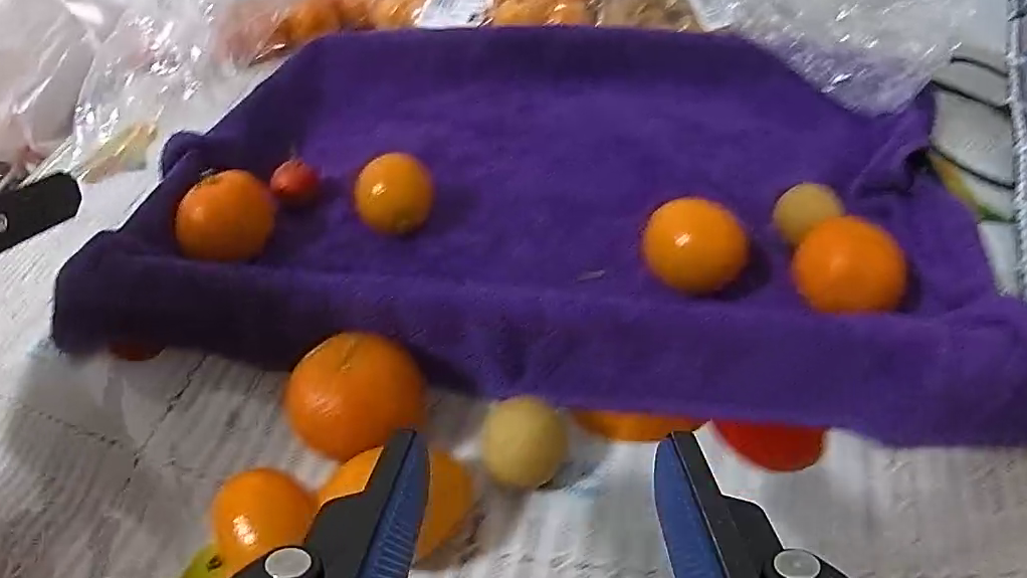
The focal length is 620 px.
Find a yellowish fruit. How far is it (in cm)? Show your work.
Position in the image: (521, 441)
Endpoints: (524, 396), (524, 489)
Span in pixels = 489 - 396 = 93 px
Physical span ≈ 2.5 cm
Distance from the camera = focal length * physical span / span in pixels = 620 * 2.5 / 93 = 16.7 cm
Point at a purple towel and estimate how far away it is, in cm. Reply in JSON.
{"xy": [549, 138], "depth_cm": 29.2}
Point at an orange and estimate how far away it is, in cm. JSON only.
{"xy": [354, 392], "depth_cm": 16.3}
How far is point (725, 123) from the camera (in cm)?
29.2
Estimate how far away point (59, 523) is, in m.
0.158
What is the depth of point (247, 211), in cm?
23.0
